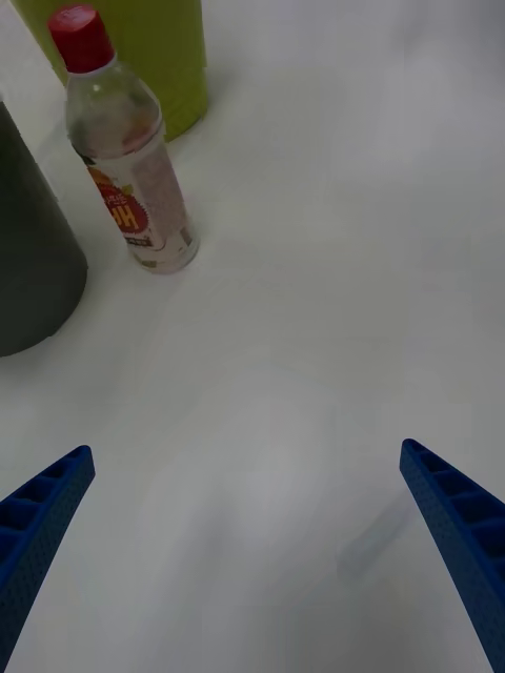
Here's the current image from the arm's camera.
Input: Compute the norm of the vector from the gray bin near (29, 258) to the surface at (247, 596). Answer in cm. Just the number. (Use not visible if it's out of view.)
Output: 30
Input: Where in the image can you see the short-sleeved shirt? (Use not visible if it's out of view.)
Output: not visible
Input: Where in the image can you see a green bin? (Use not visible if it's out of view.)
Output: (147, 53)
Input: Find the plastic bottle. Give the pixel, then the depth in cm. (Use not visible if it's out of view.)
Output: (126, 153), 28 centimeters
